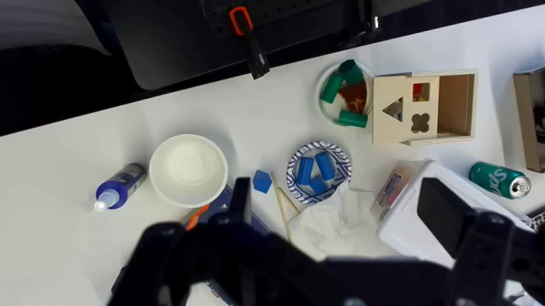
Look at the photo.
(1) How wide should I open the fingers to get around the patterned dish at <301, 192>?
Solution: roughly 15.0cm
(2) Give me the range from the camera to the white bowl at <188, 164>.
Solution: roughly 68.2cm
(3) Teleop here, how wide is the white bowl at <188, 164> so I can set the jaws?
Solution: roughly 15.6cm
